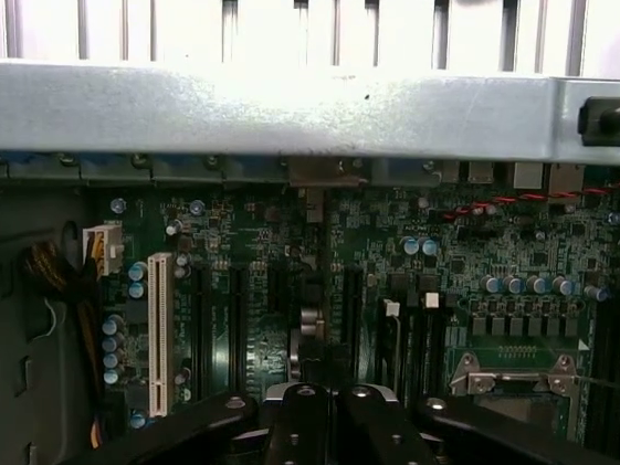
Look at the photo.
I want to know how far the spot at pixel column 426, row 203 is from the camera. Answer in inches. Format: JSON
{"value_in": 9.2}
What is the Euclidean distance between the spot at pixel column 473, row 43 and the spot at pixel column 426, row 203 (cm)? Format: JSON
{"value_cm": 9.9}
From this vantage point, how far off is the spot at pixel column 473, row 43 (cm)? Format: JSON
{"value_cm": 24.8}
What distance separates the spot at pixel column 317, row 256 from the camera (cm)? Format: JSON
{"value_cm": 23.6}
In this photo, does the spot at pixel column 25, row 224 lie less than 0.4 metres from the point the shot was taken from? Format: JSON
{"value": true}
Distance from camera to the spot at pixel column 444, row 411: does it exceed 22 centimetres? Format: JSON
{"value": false}
